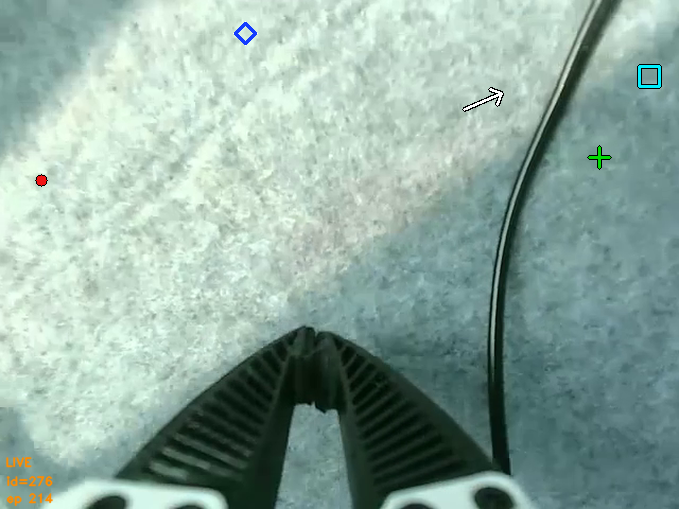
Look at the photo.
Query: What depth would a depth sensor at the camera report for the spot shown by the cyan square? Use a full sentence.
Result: The z-distance from the camera to the spot shown by the cyan square is 121 millimeters.
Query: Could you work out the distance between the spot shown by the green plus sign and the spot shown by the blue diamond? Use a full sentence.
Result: Measured point to point, the spot shown by the green plus sign and the spot shown by the blue diamond are 97 millimeters apart.
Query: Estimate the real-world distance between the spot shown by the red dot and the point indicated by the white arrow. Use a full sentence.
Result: The straight-line distance between the spot shown by the red dot and the point indicated by the white arrow is 127 millimeters.
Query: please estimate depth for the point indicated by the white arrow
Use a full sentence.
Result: The camera sees the point indicated by the white arrow at a depth of 123 millimeters.
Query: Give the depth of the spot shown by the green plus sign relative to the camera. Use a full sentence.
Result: Measured from the camera, the spot shown by the green plus sign is 127 millimeters away.
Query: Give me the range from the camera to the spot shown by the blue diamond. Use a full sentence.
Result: The spot shown by the blue diamond is at a depth of 121 millimeters.
